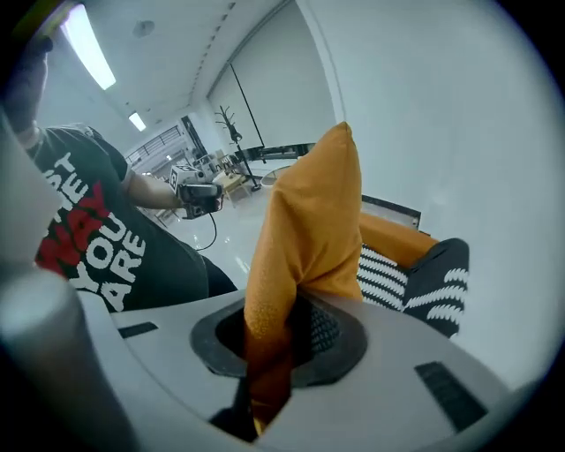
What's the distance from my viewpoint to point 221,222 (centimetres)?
219.6
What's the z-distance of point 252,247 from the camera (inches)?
61.4
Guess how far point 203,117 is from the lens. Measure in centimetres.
278.4
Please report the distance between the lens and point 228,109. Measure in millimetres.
2221
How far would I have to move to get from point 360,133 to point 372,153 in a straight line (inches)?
8.3
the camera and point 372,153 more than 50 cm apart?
Yep
